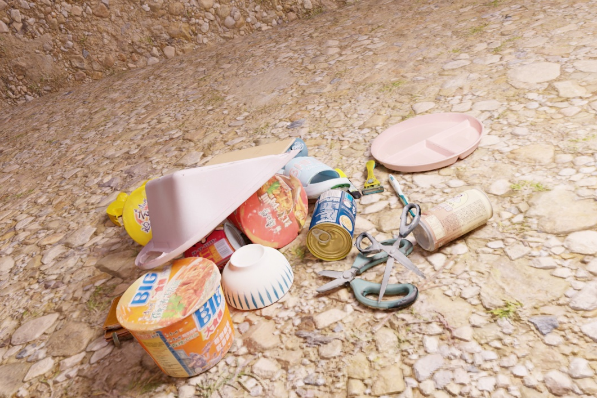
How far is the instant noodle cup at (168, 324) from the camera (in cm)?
73.7
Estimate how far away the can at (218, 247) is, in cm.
89.7
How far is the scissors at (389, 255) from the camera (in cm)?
75.6
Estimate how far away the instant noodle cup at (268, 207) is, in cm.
94.4
